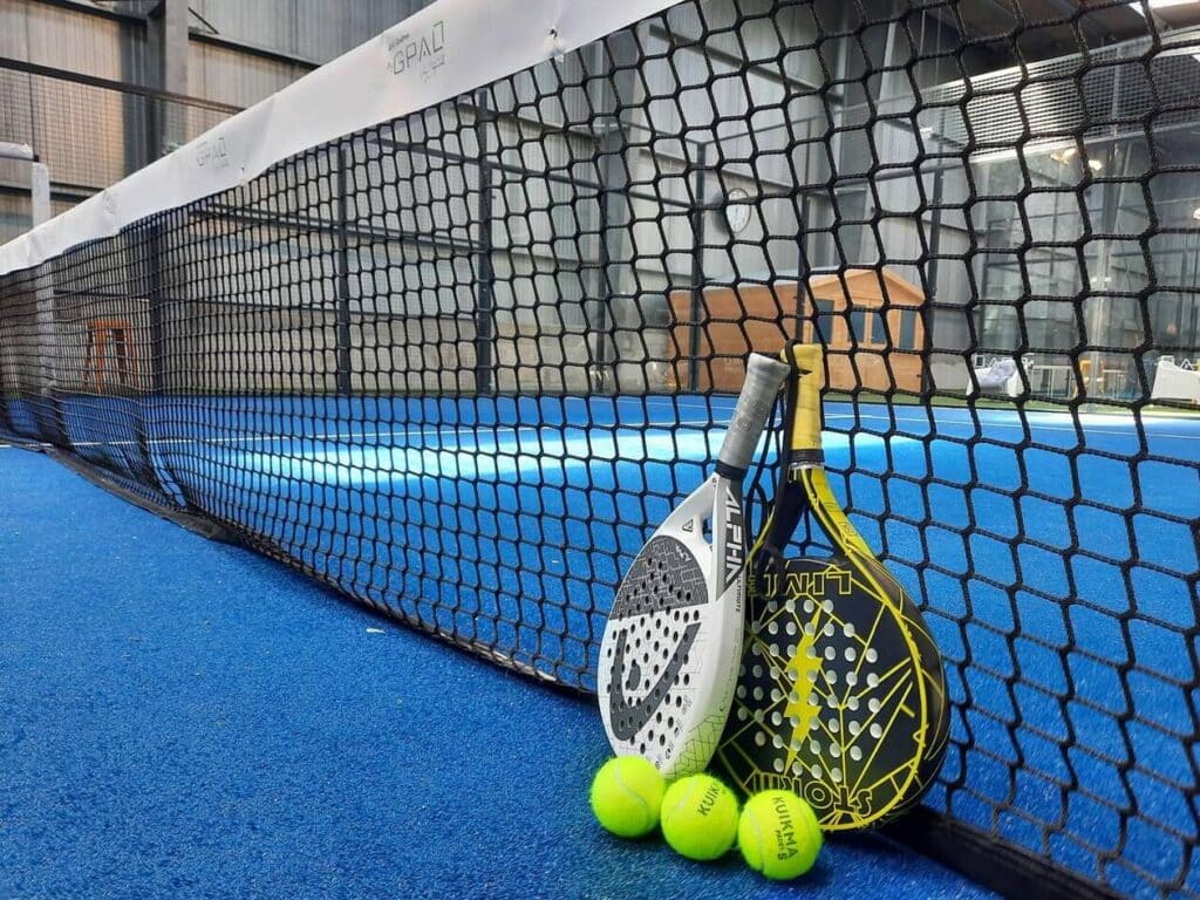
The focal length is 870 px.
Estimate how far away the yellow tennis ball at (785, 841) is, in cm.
71.0
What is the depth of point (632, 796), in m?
0.735
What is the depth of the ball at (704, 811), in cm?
73.4
